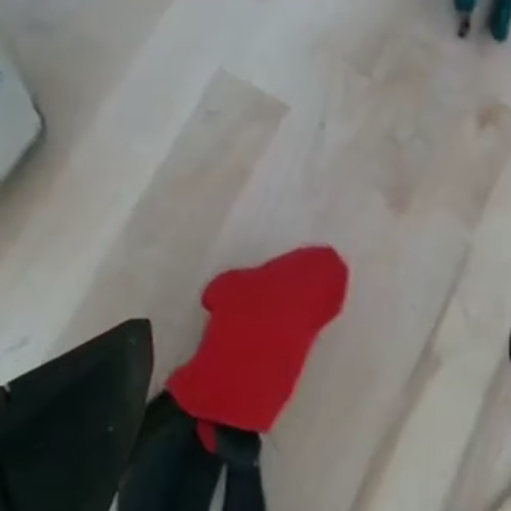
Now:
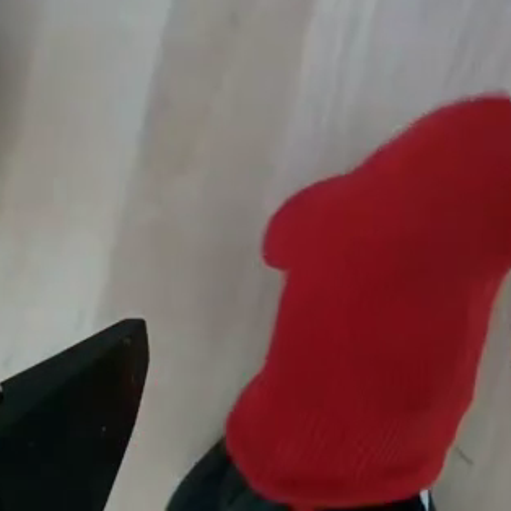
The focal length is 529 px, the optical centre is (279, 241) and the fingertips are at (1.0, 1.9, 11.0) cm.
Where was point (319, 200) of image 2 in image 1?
[238, 279]
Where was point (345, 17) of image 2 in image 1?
[265, 185]
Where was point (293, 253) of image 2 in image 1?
[219, 303]
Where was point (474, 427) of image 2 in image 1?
[285, 426]
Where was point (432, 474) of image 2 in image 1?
[265, 420]
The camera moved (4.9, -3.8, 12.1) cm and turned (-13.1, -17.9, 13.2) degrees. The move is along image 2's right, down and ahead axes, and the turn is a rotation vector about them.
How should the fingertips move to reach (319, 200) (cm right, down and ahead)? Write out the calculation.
Match in image 1: (238, 279)
Lens distortion: small
Without the rotation = (238, 279) rotated by (13.1, 17.9, -13.2) degrees = (401, 146)
Parallax in x = 401 - 319 = 82 px
Pixels from centre = 401 - 279 = 122 px
Depth = (focal length * move right - pixels from centre * move ahead) / parallax = (529 * 4.9 - 122 * 12.1) / 82 = (2592.1 - 1476.2) / 82 = 1115.9 / 82 = 13.6 cm
Right of the camera = (x - centre x) * depth / focal length = (319 - 279) * 13.6 / 529 = 1.0 cm
Down from the camera = (y - centre y) * depth / focal length = (200 - 241) * 13.6 / 529 = -1.1 cm
Offset = (right, down, depth) - fingertips = (1.0, -1.1, 13.6) - (1.0, 1.9, 11.0) = (0.0, -3.0, 2.6) cm
If I closed now, would that point be between the fingertips? no
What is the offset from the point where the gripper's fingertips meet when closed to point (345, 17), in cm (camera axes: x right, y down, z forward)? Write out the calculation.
Match in image 1: (265, 185)
Lens distortion: small
Without the rotation = (265, 185) rotated by (13.1, 17.9, -13.2) degrees = (409, 38)
Parallax in x = 409 - 345 = 64 px
Pixels from centre = 409 - 279 = 130 px
Depth = (focal length * move right - pixels from centre * move ahead) / parallax = (529 * 4.9 - 130 * 12.1) / 64 = (2592.1 - 1573) / 64 = 1019.1 / 64 = 15.9 cm
Right of the camera = (x - centre x) * depth / focal length = (345 - 279) * 15.9 / 529 = 2.0 cm
Down from the camera = (y - centre y) * depth / focal length = (17 - 241) * 15.9 / 529 = -6.7 cm
Offset = (right, down, depth) - fingertips = (2.0, -6.7, 15.9) - (1.0, 1.9, 11.0) = (1.0, -8.6, 4.9) cm
If I closed now, would that point be between the fingertips? no
